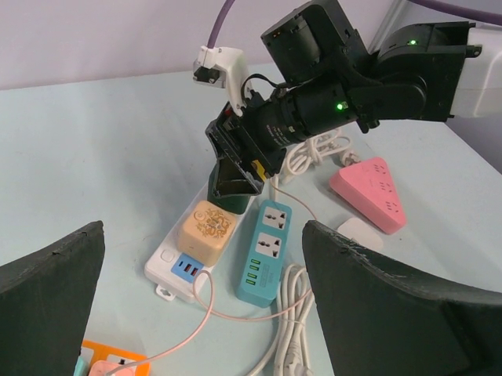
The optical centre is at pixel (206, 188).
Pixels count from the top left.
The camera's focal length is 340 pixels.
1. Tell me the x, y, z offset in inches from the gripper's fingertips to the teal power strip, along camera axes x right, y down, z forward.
(3.1, 3.6, 12.0)
